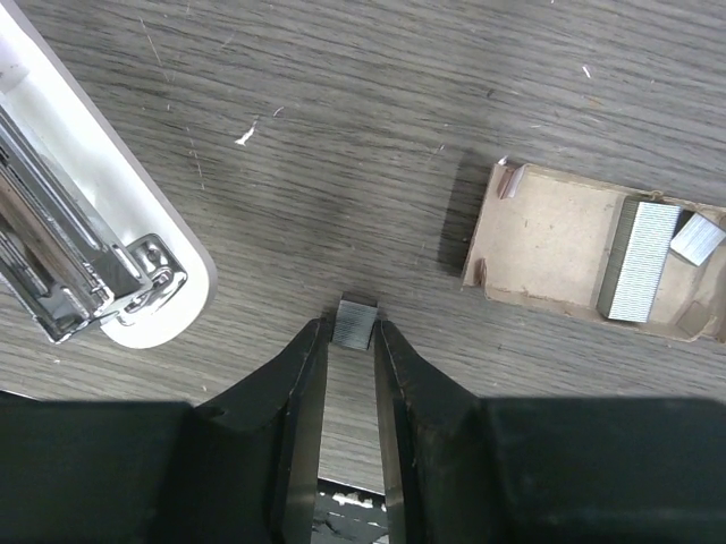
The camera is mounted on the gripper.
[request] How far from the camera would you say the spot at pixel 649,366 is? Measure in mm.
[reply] The depth is 148 millimeters.
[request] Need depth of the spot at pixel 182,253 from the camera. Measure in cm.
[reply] I'd say 9.6 centimeters.
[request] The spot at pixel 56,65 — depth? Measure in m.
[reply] About 0.091 meters.
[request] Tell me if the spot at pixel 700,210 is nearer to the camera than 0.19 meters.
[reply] Yep
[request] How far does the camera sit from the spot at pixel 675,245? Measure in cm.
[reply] It's roughly 13.1 centimeters from the lens.
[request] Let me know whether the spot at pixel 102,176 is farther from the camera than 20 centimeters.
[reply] Nope
